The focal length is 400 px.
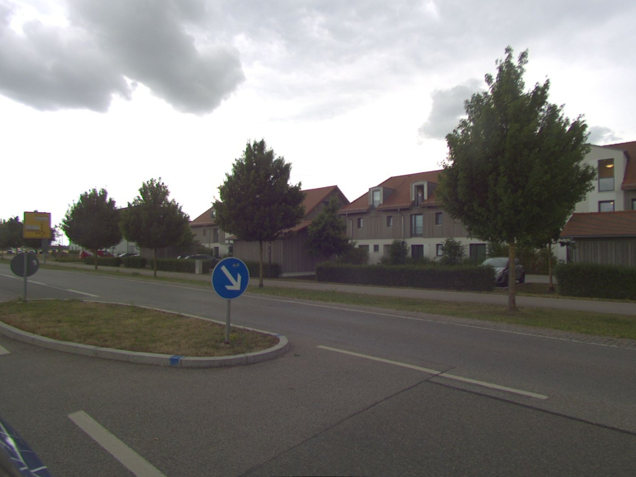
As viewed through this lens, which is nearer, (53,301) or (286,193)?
(53,301)

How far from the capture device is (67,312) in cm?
885

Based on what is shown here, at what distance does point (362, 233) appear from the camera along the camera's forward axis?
139 feet

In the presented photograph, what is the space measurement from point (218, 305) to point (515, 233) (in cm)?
857

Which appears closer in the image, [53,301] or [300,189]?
[53,301]

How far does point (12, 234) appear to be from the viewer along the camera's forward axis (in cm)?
6001

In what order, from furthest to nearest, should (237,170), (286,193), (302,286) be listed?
(302,286) > (237,170) > (286,193)

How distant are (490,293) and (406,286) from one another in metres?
4.21

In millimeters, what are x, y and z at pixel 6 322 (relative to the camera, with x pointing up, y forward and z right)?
(-1494, 7315, -5700)

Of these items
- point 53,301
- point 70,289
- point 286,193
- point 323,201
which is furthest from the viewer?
point 323,201

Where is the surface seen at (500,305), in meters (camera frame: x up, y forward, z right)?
(-2.26, 13.75, 6.34)

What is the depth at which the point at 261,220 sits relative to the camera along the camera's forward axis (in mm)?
18009

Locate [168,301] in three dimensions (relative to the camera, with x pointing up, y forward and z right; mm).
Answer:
(-1813, 11785, -4433)

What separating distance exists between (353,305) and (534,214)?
18.6 ft

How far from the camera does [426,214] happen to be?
37.2 m

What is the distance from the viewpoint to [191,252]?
146ft

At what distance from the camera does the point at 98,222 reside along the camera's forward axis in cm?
3502

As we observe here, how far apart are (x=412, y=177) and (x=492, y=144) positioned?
34.7m

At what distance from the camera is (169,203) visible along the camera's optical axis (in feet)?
95.3

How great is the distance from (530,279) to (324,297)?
56.9 ft

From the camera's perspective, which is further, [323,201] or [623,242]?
[323,201]

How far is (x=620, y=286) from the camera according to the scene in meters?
14.4

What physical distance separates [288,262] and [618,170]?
23877 mm
